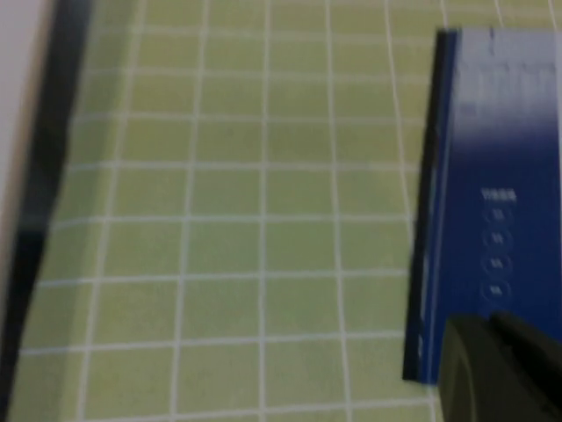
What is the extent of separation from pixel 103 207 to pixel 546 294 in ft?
1.002

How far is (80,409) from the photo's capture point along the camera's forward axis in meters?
0.304

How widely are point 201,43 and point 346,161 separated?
15.5cm

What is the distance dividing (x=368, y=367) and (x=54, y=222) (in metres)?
0.227

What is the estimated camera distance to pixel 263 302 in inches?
13.44

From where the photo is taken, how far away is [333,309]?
1.131 ft

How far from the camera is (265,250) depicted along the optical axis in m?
0.358

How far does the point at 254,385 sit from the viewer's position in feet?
1.047

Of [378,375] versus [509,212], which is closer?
[378,375]

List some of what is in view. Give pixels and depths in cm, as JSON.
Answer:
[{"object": "dark strip", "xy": [45, 176], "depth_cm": 38.4}]

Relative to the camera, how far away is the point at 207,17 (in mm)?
446

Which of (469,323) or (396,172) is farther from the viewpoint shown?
(396,172)

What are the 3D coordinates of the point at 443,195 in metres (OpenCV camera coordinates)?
(0.121, -0.016, 0.388)

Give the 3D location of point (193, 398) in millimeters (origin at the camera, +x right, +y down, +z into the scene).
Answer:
(-49, 106, 312)

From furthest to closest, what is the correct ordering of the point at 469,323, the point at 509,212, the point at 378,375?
the point at 509,212, the point at 378,375, the point at 469,323

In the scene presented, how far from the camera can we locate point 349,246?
365mm

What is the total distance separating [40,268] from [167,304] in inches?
3.40

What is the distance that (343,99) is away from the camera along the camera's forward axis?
0.421 metres
